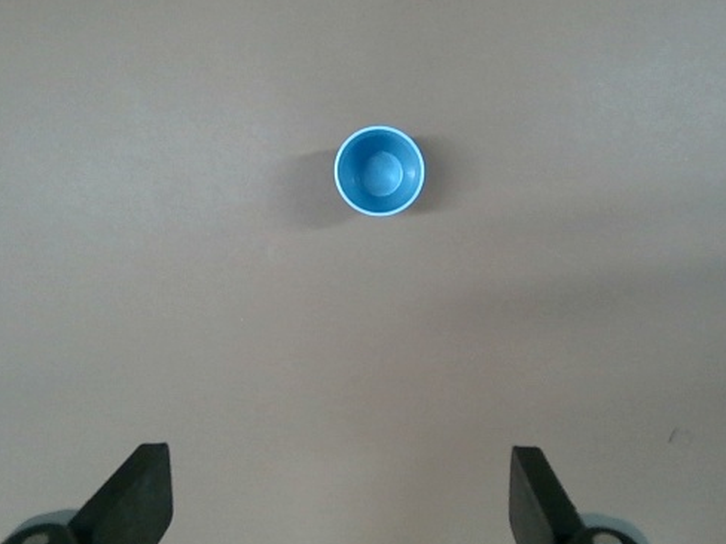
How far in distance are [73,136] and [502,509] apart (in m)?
0.619

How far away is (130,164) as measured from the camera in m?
0.601

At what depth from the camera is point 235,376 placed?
0.636 meters

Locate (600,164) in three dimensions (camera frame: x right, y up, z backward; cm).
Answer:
(24.9, 11.3, -59.4)

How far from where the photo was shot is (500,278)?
615mm

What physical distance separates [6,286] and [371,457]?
0.437 metres

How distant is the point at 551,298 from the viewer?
618mm

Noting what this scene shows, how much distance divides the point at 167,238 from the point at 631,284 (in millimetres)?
499

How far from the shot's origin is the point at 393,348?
0.629 metres

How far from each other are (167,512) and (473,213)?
1.635 feet

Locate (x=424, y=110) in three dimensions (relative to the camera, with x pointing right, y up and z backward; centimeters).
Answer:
(6.4, 16.6, -58.9)

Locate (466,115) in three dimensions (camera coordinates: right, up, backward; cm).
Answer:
(10.7, 16.2, -58.9)

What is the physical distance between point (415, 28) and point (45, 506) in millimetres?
665

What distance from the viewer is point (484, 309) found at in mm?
621

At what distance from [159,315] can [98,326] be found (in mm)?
68

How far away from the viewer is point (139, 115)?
1.946 feet

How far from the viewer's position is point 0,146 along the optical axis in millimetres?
600

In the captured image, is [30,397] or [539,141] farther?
[30,397]

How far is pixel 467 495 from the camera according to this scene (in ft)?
2.148

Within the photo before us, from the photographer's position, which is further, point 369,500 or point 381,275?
point 369,500

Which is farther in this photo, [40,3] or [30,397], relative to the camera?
[30,397]
